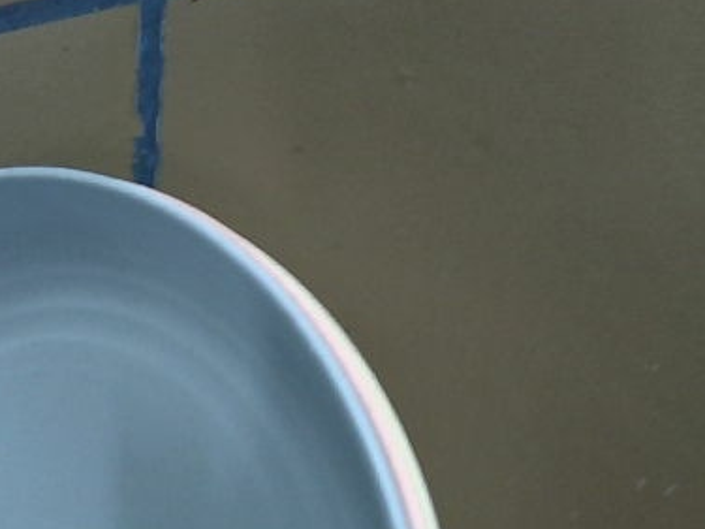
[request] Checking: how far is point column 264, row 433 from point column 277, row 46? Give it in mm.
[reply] 110 millimetres
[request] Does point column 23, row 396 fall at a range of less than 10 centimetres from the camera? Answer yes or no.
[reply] no
